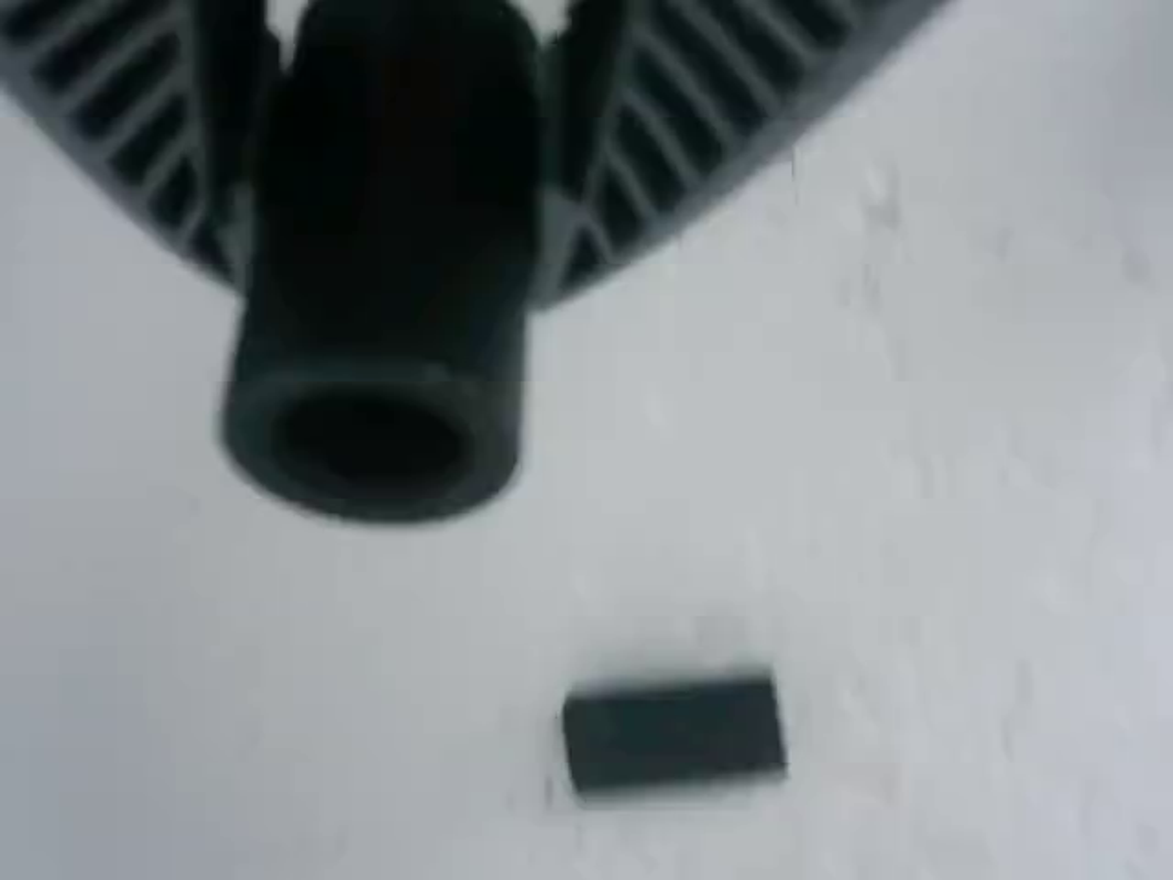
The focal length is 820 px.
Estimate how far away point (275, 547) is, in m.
0.265
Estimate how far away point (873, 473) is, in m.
0.279
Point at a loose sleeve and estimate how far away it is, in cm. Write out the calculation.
Pixel: (675, 739)
Edges: (563, 747), (780, 722)
Apparent size = sqrt((780 - 563)**2 + (747 - 722)**2) = 218 px
Real size ~ 6.8 cm
Distance from the camera = focal length * real size / apparent size = 820 * 6.8 / 218 = 25.6 cm
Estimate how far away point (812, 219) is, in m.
0.293
